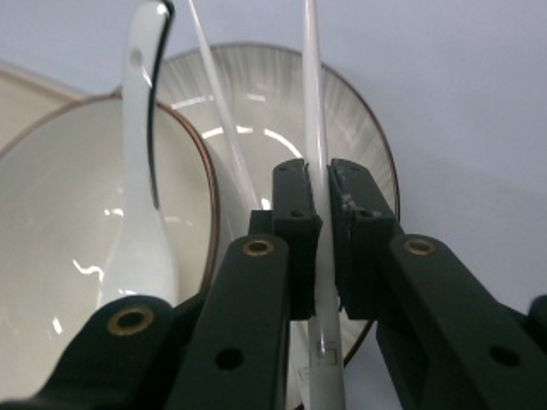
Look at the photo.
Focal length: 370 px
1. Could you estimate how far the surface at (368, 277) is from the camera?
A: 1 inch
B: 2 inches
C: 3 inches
C: 3 inches
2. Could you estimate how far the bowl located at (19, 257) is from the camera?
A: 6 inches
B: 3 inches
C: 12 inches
A: 6 inches
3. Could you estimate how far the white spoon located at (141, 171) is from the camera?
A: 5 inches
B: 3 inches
A: 5 inches
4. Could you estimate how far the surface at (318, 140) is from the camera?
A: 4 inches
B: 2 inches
A: 4 inches
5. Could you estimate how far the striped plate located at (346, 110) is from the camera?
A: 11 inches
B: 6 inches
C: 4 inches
B: 6 inches
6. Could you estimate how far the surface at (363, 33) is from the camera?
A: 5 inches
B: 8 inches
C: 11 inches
B: 8 inches
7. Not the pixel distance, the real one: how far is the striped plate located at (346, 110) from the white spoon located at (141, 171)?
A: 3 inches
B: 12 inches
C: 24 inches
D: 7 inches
A: 3 inches
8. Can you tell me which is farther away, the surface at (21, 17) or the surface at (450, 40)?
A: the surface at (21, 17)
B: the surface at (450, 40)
A: the surface at (21, 17)
